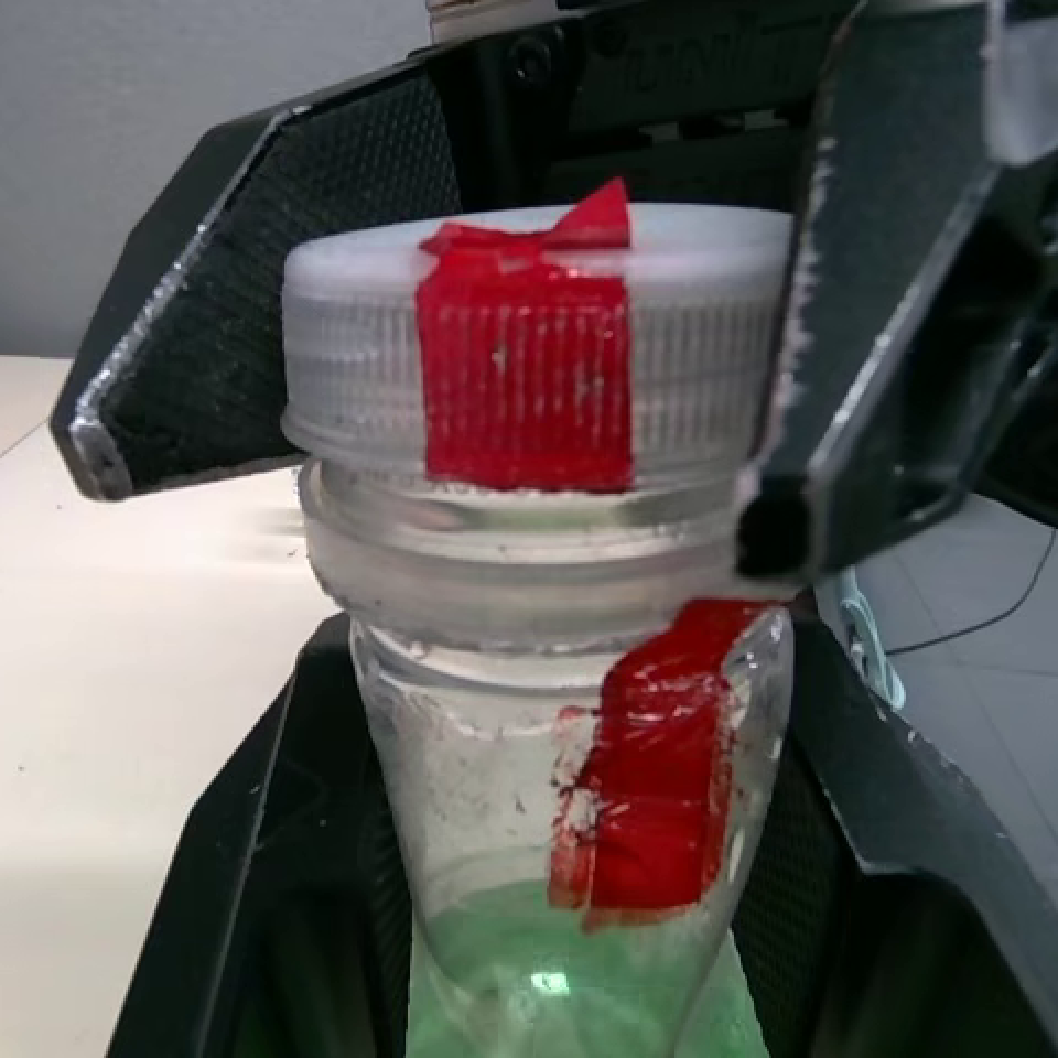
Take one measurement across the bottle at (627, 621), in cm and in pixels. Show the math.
True size ≈ 3.0 cm
Edges: (353, 623), (787, 620)
Apparent size = √((787 - 353)² + (623 - 620)²) = 434 px
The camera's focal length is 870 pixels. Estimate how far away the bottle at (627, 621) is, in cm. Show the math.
Distance from the camera = focal length × true size / apparent size = 870 × 3.0 / 434 = 6.0 cm
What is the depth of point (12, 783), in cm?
27.9
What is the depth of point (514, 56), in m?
0.087
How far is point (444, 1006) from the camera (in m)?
0.070
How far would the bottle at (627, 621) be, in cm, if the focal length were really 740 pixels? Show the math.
Distance from the camera = focal length × true size / apparent size = 740 × 3.0 / 434 = 5.1 cm
